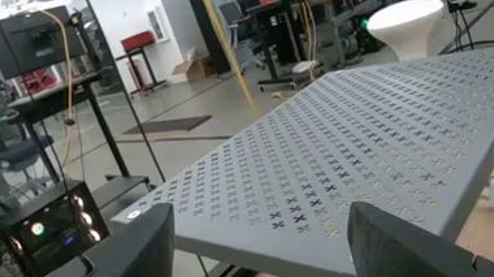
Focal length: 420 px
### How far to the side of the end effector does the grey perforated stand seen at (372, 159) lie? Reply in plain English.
0.081 m right, more or less.

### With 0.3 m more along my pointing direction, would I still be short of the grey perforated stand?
no

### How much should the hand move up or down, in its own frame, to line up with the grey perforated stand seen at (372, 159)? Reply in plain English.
It's 0.040 m down.

